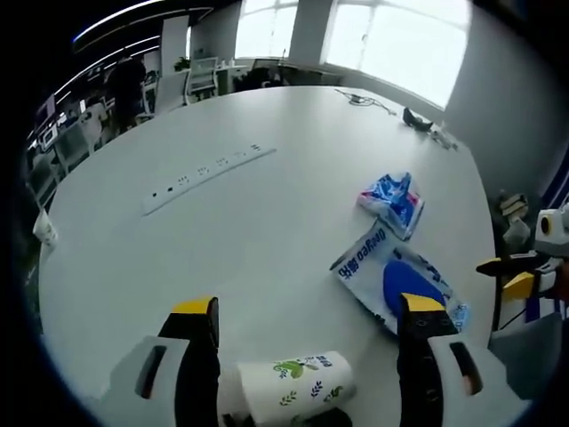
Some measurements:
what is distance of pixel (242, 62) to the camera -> 2440 millimeters
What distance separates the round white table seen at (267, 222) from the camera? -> 256 millimeters
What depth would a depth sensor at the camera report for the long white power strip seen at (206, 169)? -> 317 millimeters
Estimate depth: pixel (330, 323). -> 177 millimeters
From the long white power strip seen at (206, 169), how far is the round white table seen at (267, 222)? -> 177 millimeters
